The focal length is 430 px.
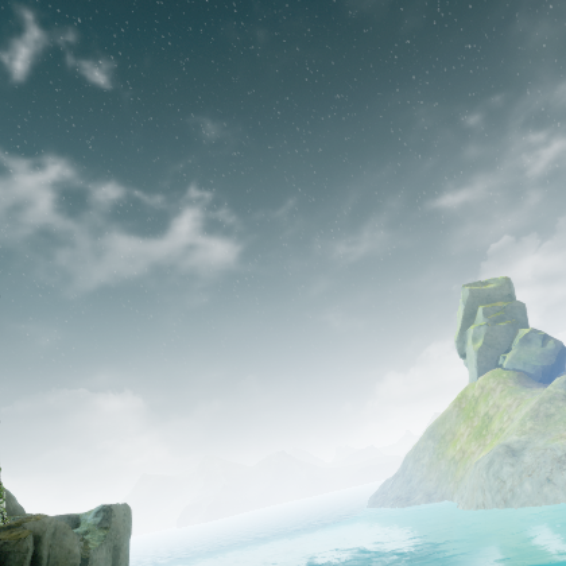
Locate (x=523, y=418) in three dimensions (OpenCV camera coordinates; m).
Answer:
(19.63, 11.48, 38.25)

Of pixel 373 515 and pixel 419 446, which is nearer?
pixel 373 515

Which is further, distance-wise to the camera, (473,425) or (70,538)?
(473,425)

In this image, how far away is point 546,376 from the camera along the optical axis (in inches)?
2101

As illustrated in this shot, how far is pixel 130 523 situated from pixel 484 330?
54.8 meters

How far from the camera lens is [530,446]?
34.3 metres

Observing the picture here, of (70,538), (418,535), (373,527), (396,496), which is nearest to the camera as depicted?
(70,538)

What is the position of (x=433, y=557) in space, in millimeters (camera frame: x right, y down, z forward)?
(12121, 22847, 36446)

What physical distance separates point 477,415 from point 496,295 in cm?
1988

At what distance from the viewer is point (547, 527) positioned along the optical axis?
90.3 ft

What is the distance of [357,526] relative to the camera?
179 ft

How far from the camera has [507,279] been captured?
2602 inches

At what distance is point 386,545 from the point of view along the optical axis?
1765 inches

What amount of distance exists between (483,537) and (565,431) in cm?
969

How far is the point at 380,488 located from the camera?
2576 inches

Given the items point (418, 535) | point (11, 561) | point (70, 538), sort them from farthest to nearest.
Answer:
point (418, 535), point (70, 538), point (11, 561)

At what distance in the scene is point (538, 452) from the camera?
32.3 meters

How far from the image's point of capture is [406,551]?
140 feet

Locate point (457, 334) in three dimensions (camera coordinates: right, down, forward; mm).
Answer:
(24376, 7763, 65278)

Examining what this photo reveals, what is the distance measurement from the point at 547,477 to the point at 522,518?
3.14 metres

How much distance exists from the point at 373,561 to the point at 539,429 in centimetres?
2116

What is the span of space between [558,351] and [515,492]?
29053mm

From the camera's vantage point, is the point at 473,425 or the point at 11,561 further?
the point at 473,425
